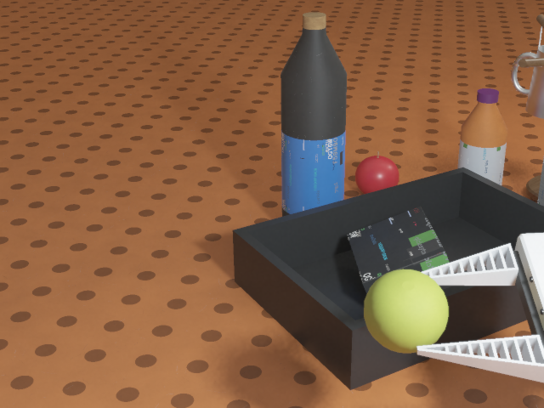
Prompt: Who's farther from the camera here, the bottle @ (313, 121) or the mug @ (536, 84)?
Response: mug

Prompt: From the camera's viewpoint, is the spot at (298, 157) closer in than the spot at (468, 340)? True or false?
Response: false

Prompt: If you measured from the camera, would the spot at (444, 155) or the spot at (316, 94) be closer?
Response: spot at (316, 94)

